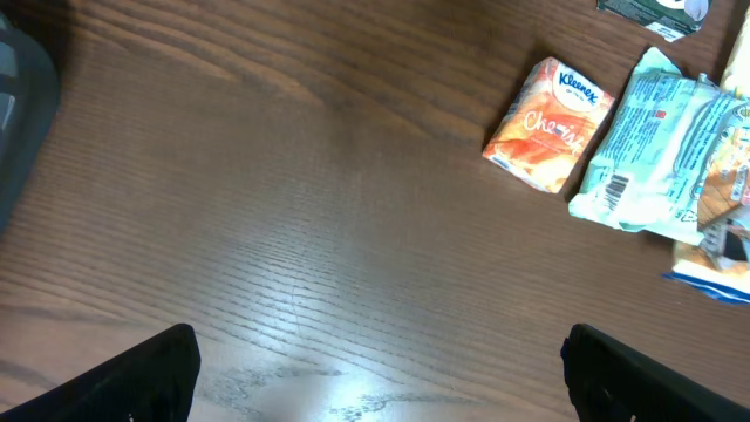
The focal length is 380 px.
how far left or right do the fingers have to go to be in line with the green packet at pixel (647, 171)
A. left: 17 centimeters
B. right: 17 centimeters
B
hmm, the orange Kleenex pack... left of my hand or right?
A. right
B. left
A
Align with the green box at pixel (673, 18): left or right?
A. left
B. right
B
Range to the green box?
A. 48 centimeters
B. 25 centimeters
B
What's the along-axis gap between the gripper tips and the orange Kleenex pack?
A. 17 centimeters
B. 35 centimeters
A
